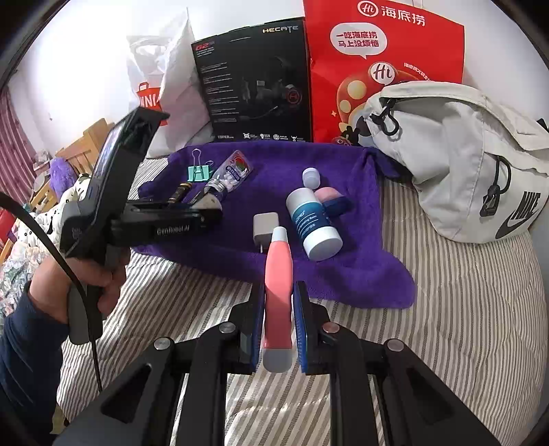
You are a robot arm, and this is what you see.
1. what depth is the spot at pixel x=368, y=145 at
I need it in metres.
0.283 m
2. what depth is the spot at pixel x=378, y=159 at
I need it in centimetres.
25.7 cm
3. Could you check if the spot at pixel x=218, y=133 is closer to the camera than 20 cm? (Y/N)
N
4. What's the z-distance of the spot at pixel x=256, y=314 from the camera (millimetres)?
85 mm
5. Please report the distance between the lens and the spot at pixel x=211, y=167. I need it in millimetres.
339 mm
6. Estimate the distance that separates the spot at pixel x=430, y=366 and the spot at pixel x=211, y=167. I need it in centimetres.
40.4 cm
